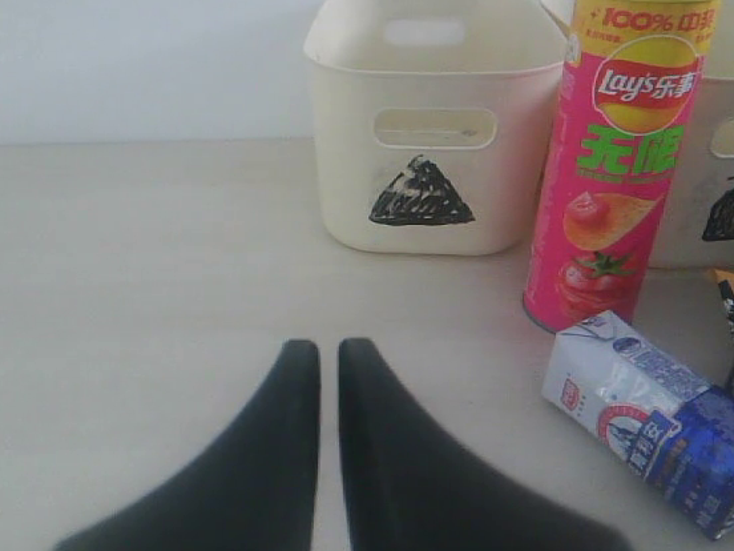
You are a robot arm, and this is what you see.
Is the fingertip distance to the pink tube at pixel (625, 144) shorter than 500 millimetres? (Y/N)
Y.

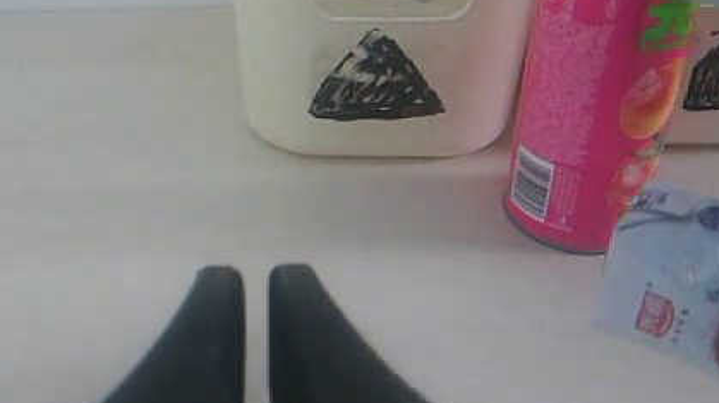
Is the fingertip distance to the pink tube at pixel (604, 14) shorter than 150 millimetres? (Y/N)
N.

